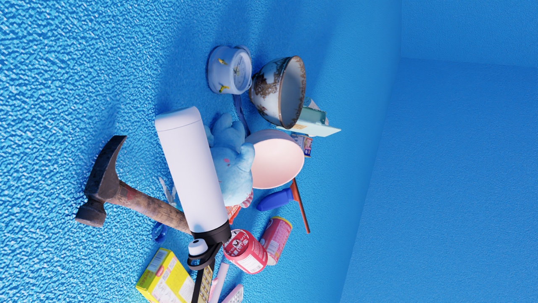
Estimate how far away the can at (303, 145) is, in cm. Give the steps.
Edge pixels: (293, 133), (310, 157)
Actual span across the line of sight ~ 8.8 cm
Apparent span = sqrt((310 - 293)**2 + (157 - 133)**2) = 29 px
Focal length ~ 390 px
Distance from the camera = focal length * actual span / apparent span = 390 * 8.8 / 29 = 118.3 cm
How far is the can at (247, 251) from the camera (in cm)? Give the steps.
Edge pixels: (229, 239), (265, 266)
Actual span across the line of sight ~ 10.4 cm
Apparent span = sqrt((265 - 229)**2 + (266 - 239)**2) = 45 px
Distance from the camera = focal length * actual span / apparent span = 390 * 10.4 / 45 = 90.1 cm
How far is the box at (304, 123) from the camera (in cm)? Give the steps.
Edge pixels: (276, 126), (340, 130)
Actual span across the line of sight ~ 16.9 cm
Apparent span = sqrt((340 - 276)**2 + (130 - 126)**2) = 64 px
Distance from the camera = focal length * actual span / apparent span = 390 * 16.9 / 64 = 103.0 cm
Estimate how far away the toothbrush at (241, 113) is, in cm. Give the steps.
Edge pixels: (235, 94), (247, 136)
Actual span across the line of sight ~ 9.3 cm
Apparent span = sqrt((247 - 235)**2 + (136 - 94)**2) = 44 px
Distance from the camera = focal length * actual span / apparent span = 390 * 9.3 / 44 = 82.4 cm
